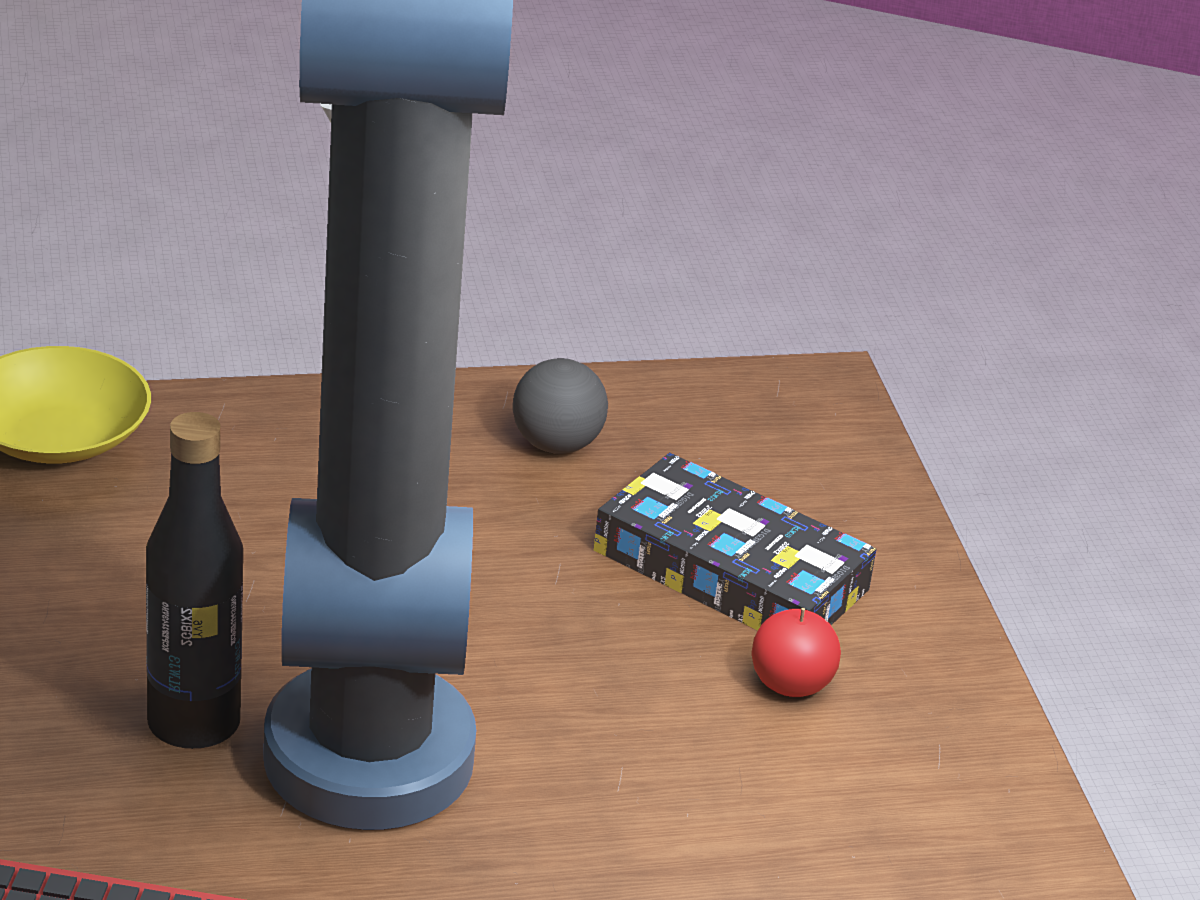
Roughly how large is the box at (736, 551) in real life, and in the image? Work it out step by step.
Actual size ≈ 18.4 cm
Opposite edges: (615, 496), (852, 605)
Size in pixels = √((852 − 615)² + (605 − 496)²) = 261 px
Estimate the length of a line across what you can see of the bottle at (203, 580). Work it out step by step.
Actual size ≈ 5.9 cm
Opposite edges: (146, 580), (242, 580)
Size in pixels = 242 − 146 = 96 px
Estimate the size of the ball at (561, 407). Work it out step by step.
Actual size ≈ 7.0 cm
Opposite edges: (526, 372), (593, 439)
Size in pixels = √((593 − 526)² + (439 − 372)²) = 95 px
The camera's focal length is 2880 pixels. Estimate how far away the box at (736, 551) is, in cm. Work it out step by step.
Depth = focal length × actual size ÷ size in pixels = 2880 × 18.4 ÷ 261 = 203.0 cm
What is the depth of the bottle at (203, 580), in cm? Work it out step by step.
Depth = focal length × actual size ÷ size in pixels = 2880 × 5.9 ÷ 96 = 177.0 cm
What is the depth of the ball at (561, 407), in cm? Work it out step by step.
Depth = focal length × actual size ÷ size in pixels = 2880 × 7.0 ÷ 95 = 212.2 cm
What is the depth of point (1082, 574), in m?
3.265
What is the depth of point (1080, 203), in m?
3.963
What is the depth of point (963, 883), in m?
1.798
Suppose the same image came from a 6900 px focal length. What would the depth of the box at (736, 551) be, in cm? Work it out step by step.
Depth = focal length × actual size ÷ size in pixels = 6900 × 18.4 ÷ 261 = 486.4 cm
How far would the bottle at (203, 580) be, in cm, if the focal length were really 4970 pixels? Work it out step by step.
Depth = focal length × actual size ÷ size in pixels = 4970 × 5.9 ÷ 96 = 305.4 cm
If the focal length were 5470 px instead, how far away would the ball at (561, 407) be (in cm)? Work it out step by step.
Depth = focal length × actual size ÷ size in pixels = 5470 × 7.0 ÷ 95 = 403.1 cm
